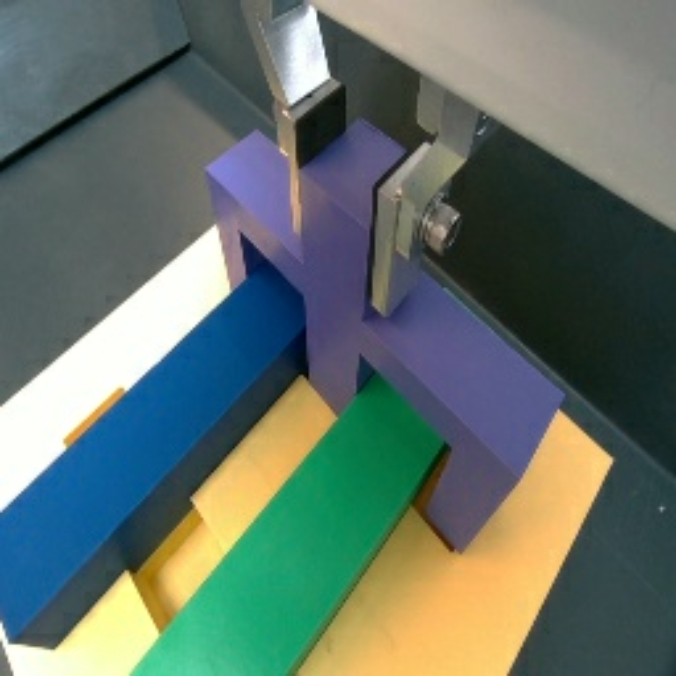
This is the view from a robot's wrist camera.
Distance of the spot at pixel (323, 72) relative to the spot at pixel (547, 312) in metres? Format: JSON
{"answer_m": 0.203}
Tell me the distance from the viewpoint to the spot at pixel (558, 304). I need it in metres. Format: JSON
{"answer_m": 0.259}
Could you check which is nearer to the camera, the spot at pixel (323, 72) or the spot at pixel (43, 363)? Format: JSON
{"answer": "spot at pixel (323, 72)"}
